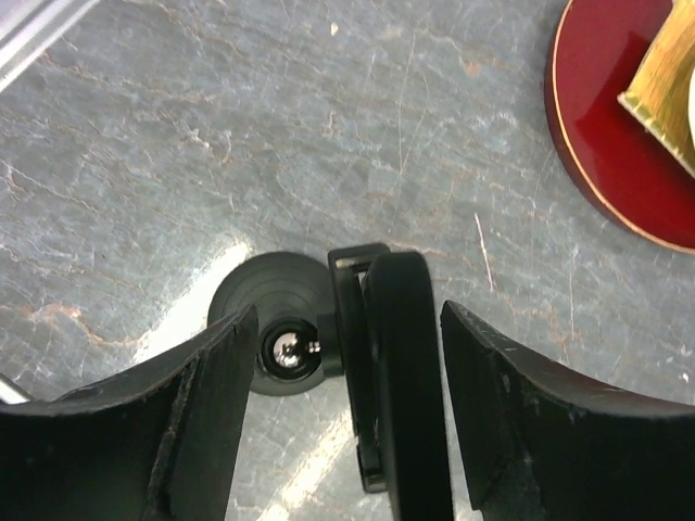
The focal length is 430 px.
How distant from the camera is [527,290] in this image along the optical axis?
0.376 meters

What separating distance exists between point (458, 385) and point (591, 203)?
0.335 metres

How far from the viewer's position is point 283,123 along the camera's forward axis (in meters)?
0.352

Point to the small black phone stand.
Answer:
[252, 291]

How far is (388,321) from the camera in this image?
105mm

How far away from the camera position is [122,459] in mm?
63

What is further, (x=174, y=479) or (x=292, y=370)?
(x=292, y=370)

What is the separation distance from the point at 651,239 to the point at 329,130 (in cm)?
29.5

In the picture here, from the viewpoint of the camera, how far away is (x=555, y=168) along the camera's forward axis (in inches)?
15.29

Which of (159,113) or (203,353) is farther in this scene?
(159,113)

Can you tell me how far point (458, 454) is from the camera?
35.7cm

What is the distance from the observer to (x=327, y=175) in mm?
355

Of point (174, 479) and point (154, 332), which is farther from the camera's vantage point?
point (154, 332)

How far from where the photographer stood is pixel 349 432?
343 mm

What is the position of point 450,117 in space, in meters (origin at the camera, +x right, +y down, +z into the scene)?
(0.085, -0.128, 0.375)

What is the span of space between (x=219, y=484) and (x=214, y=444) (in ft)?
0.043

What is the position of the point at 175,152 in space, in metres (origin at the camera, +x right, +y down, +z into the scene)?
(-0.142, -0.087, 0.336)

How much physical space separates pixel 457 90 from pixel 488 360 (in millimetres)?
336

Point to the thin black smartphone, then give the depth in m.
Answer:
(404, 369), 0.102 m
